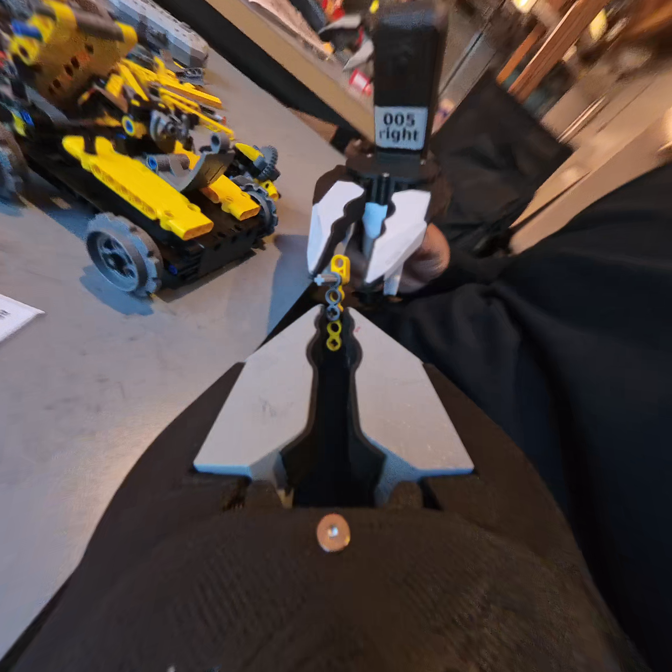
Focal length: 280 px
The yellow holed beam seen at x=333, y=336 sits 0.14 m from the camera.
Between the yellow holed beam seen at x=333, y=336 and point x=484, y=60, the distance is 7.09 m.
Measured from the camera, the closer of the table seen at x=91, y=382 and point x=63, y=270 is the table seen at x=91, y=382.
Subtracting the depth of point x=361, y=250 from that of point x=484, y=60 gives 4.56 m.
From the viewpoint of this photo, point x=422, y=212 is 0.18 m away.
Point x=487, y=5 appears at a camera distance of 4.43 m.
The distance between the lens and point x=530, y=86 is 2.79 m.
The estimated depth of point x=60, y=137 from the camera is 0.15 m.
